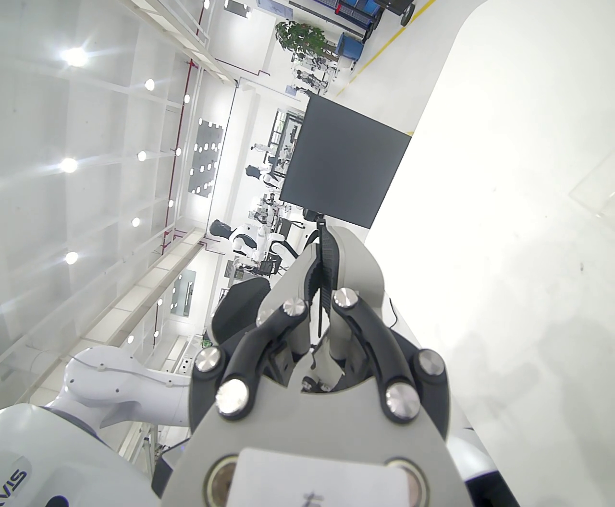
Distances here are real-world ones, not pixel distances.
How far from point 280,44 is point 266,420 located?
24.115 feet

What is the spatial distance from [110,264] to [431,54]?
660.8cm

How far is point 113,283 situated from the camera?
4942 millimetres

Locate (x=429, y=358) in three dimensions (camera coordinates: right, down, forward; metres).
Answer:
(0.036, 0.037, 0.072)

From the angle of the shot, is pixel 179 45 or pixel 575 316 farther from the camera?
pixel 179 45

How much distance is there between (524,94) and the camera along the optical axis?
291 millimetres

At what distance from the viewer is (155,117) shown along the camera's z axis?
5.06 m

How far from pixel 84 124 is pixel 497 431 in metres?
5.69

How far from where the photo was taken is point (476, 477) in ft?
1.53

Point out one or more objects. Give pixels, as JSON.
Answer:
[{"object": "black zip tie", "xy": [320, 269]}]

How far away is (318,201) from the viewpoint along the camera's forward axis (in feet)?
5.55

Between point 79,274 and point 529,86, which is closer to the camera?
point 529,86

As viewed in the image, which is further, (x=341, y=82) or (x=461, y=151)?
(x=341, y=82)

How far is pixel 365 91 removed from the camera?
3697 mm

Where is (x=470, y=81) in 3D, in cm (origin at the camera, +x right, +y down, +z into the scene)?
(27.4, -28.7, 39.8)

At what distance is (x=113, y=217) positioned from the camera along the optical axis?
4.56 meters

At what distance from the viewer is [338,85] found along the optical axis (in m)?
5.23

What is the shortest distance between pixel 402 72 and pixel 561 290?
10.213 ft
